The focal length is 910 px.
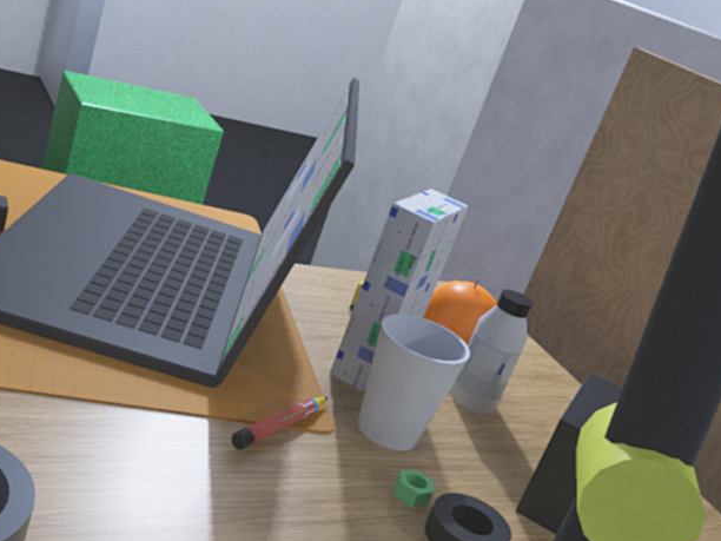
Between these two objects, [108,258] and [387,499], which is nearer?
[387,499]

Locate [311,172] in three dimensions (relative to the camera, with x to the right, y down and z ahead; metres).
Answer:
(-0.045, -0.090, 0.841)

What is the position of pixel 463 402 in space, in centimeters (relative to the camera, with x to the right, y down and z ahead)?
(9.6, 12.2, 84.6)

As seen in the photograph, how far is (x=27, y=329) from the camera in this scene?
706 mm

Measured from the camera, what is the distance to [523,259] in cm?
211.3

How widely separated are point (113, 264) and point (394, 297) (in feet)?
0.863

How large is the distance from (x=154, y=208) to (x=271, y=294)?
13.81 inches

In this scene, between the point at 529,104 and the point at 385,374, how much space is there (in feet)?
4.289

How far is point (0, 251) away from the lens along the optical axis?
78.7 centimetres

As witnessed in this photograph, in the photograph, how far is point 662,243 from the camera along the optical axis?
1.033 m

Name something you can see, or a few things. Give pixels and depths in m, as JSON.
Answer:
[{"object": "bottle", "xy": [493, 354], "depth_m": 0.824}, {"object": "nut", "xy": [414, 488], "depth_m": 0.672}, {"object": "laptop", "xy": [158, 265], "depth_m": 0.867}, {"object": "cup", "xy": [409, 378], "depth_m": 0.704}]

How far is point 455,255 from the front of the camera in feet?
6.612

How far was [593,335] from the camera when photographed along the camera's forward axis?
3.636ft

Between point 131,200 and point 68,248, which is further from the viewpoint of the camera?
point 131,200

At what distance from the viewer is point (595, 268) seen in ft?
3.661

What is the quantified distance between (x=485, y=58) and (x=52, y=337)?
1343 millimetres

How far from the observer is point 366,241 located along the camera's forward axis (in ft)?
7.144

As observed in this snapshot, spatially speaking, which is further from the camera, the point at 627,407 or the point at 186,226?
the point at 186,226
